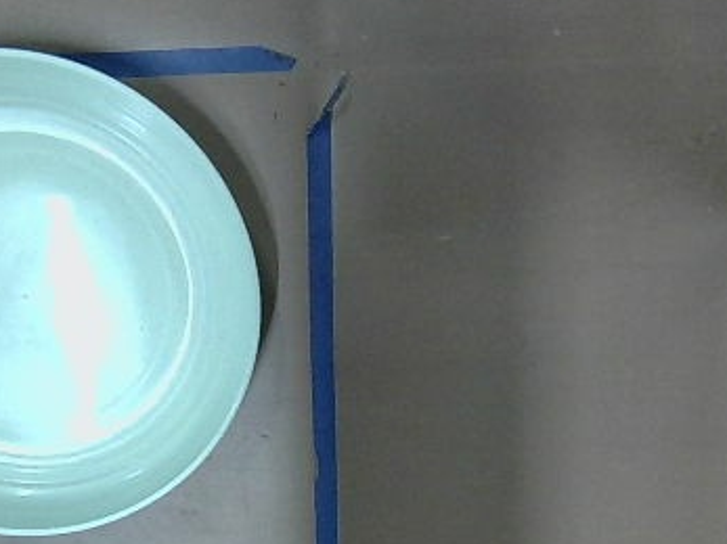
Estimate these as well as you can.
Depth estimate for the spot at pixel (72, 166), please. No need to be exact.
Seen from the camera, the spot at pixel (72, 166) lies at a depth of 0.39 m.
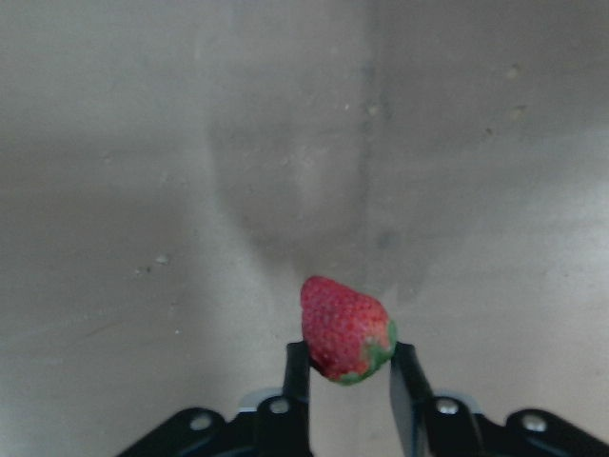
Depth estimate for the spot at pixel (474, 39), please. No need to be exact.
Seen from the camera, the spot at pixel (474, 39) lies at a depth of 0.15 m.
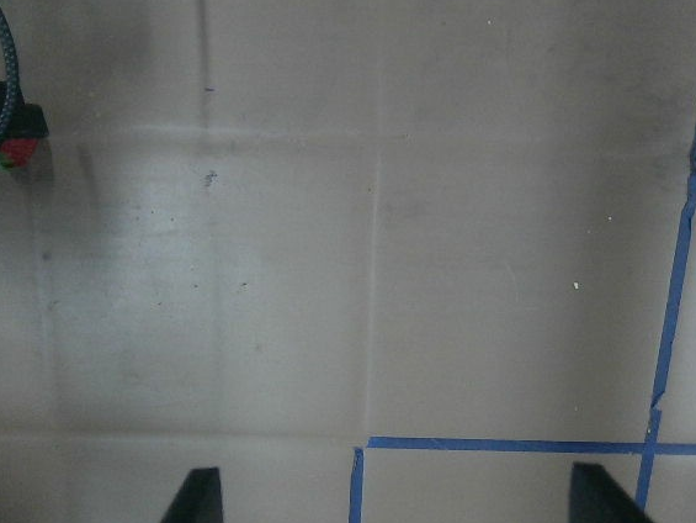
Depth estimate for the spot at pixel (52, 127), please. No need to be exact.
Seen from the camera, the spot at pixel (52, 127) lies at a depth of 0.41 m.
